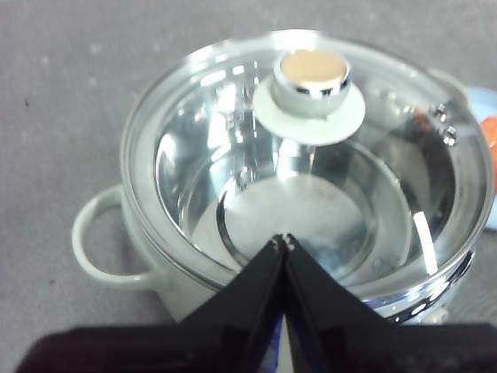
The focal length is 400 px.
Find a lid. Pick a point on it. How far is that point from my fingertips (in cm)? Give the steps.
Where the fingertips would meet: pixel (282, 247), depth ≈ 13.3 cm
Lid: pixel (313, 135), depth ≈ 23.8 cm
Ahead = object depth − fingertip depth = 23.8 − 13.3 = 10.5 cm
Right of the fingertips ≈ 1.8 cm
Down from the fingertips ≈ -4.5 cm
Total distance = √(ahead² + right² + down²) = √(10.5² + 1.8² + (-4.5)²) = 11.6 cm
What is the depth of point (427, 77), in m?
0.31
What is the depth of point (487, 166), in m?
0.26
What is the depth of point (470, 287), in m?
0.36
